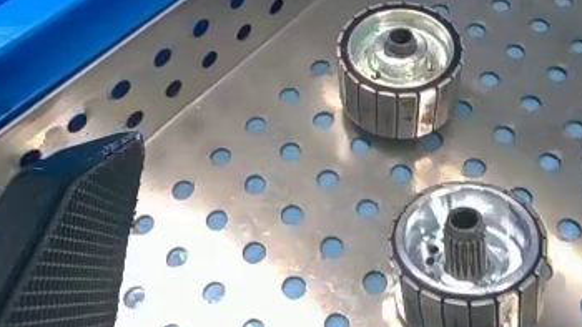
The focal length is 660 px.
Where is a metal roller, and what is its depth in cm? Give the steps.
Pixel: (396, 50)
Opposite edges: (340, 70), (459, 70)
Size in the image = 459 - 340 = 119 px
True size ≈ 3.8 cm
Distance = focal length × true size / size in the image = 660 × 3.8 / 119 = 21.1 cm
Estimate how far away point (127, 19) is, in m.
0.206
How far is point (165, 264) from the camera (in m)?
0.206
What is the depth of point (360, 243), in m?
0.207
